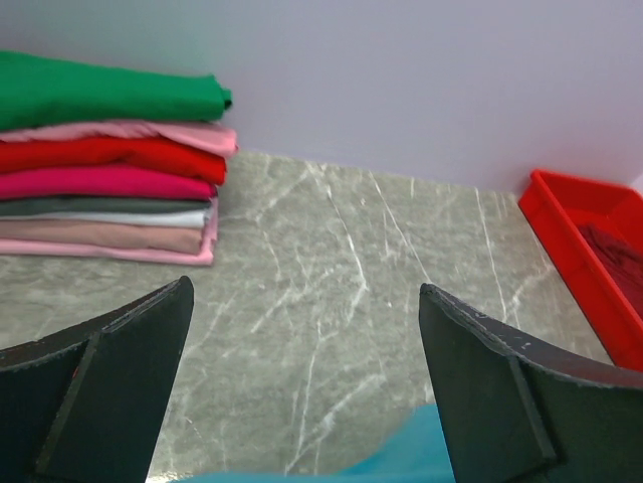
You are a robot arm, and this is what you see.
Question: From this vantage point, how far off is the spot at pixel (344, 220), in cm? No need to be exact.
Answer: 63 cm

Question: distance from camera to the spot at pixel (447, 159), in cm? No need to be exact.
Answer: 74 cm

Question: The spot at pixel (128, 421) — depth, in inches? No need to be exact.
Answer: 4 in

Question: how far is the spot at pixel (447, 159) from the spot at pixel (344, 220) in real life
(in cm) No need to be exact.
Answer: 26 cm

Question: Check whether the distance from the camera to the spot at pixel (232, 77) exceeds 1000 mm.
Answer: No

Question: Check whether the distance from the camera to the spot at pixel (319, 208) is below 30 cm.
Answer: No

